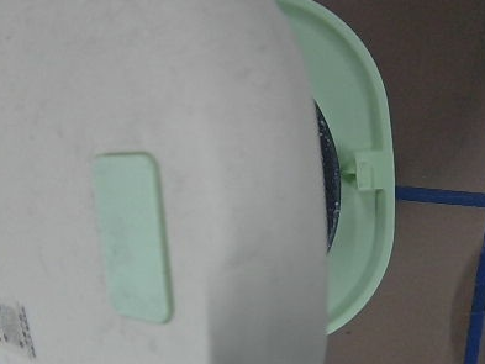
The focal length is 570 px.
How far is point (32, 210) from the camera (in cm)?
18.3
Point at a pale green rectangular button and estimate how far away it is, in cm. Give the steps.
Location: (126, 180)
Edges: (123, 154), (141, 318)
Apparent span = sqrt((141 - 123)^2 + (318 - 154)^2) = 165 px
Physical span: about 4.5 cm
Distance from the camera = focal length * physical span / apparent span = 570 * 4.5 / 165 = 15.5 cm
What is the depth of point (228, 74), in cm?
13.7
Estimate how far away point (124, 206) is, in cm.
15.3
